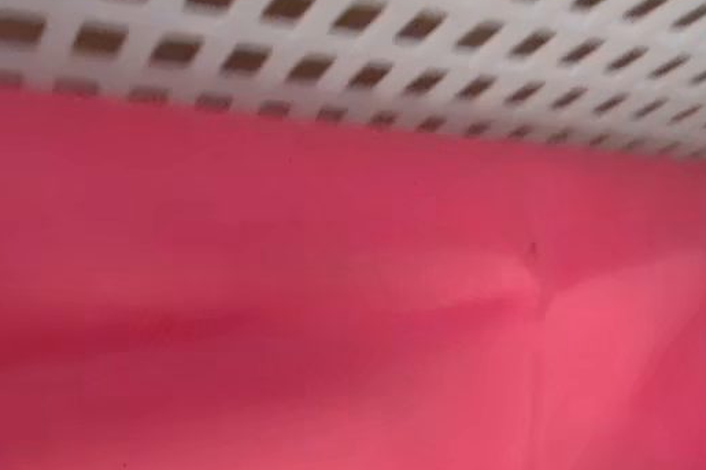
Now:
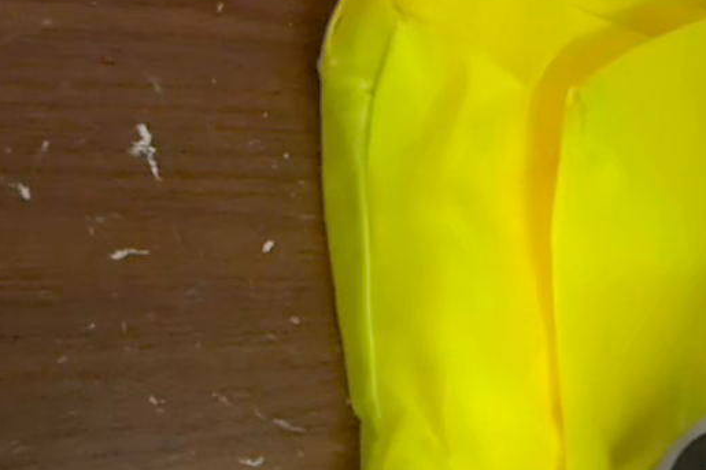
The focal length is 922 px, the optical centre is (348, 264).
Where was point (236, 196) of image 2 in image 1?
out of view
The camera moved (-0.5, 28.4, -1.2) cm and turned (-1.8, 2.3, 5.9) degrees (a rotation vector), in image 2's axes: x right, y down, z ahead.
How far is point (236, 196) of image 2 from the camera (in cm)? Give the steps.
Same point in image 1: out of view, so can't triangulate
Estimated depth ~ 19.5 cm
